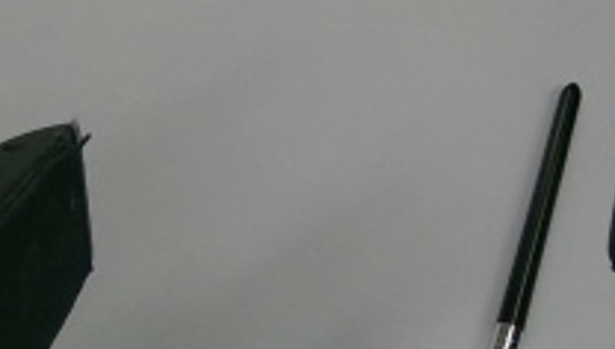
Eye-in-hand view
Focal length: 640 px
**Question:** camera to the spot at 374,34 distance pls
[cm] Roughly is fine.
**Answer:** 25 cm.

**Question:** the depth at the spot at 314,116? [cm] Roughly is fine.
**Answer:** 23 cm.

**Question:** Could you figure out which of the spot at 134,196 and the spot at 442,16 is farther away?
**Answer:** The spot at 442,16.

